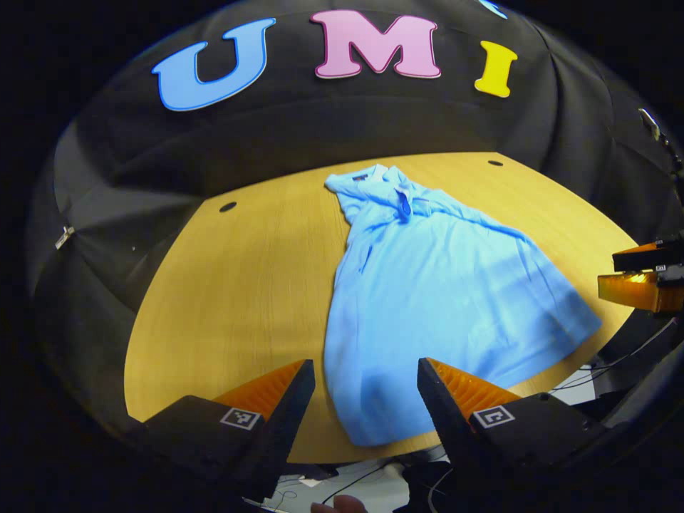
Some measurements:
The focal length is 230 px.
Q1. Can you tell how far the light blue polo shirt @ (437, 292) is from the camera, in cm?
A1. 25.0 centimetres

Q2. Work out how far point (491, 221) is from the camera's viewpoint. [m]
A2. 0.325 metres

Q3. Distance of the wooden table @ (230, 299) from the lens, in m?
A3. 0.307 metres

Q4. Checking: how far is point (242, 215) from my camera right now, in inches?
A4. 20.3 inches

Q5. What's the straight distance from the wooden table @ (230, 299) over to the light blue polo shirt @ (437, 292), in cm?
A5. 28.7 centimetres

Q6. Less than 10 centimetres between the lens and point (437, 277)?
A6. Nope

